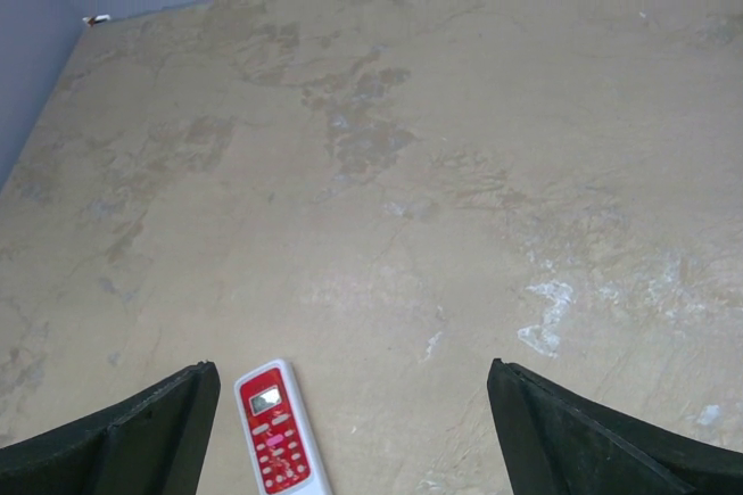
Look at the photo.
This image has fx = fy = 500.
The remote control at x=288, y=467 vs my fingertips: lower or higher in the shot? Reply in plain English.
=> The remote control at x=288, y=467 is lower in the shot.
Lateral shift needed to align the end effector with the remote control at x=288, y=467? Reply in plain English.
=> The arm's lateral step to align the jaws with the remote control at x=288, y=467 is 5.3 cm to the left.
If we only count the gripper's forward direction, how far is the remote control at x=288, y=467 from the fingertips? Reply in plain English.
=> Moving straight along its axis, the tool tip reaches the level of the remote control at x=288, y=467 after 7.4 cm.
